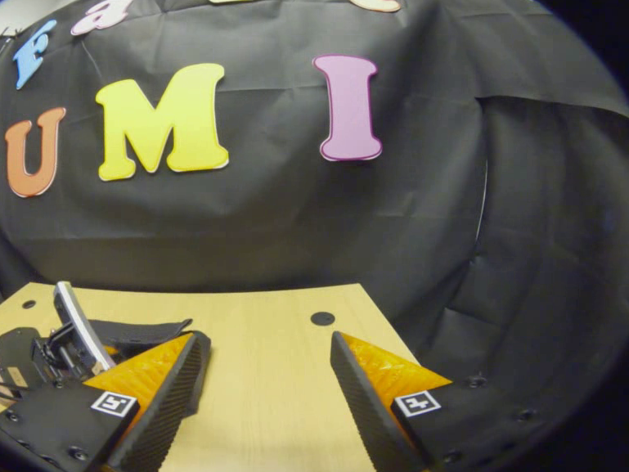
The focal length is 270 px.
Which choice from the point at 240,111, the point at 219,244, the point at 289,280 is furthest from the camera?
the point at 289,280

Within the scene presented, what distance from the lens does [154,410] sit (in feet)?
0.189

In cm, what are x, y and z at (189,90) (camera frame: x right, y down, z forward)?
(-27.5, -39.1, 46.9)

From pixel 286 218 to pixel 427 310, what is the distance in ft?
2.037

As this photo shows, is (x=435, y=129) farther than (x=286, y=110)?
Yes

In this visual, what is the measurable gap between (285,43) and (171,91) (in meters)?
0.320

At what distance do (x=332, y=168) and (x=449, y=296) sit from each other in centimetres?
66.0

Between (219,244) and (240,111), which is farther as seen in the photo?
(219,244)

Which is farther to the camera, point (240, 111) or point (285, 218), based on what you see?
point (285, 218)

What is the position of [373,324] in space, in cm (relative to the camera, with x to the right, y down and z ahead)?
(13.5, 21.6, 53.4)

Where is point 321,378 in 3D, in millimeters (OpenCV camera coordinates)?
(23, 269, 379)

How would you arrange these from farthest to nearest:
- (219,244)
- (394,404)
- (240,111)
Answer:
(219,244)
(240,111)
(394,404)

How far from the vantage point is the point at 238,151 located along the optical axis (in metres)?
0.545

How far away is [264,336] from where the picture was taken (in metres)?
0.485

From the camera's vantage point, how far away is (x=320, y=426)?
0.278 meters

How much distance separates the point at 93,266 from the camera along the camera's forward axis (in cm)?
54.3

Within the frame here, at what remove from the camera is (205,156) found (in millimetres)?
530

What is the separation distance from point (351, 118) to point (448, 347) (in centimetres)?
93.4

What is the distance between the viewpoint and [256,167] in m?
0.562

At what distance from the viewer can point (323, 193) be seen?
633 millimetres

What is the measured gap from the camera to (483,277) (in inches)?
29.21

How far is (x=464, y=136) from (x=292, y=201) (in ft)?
1.967

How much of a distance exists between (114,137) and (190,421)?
703 millimetres
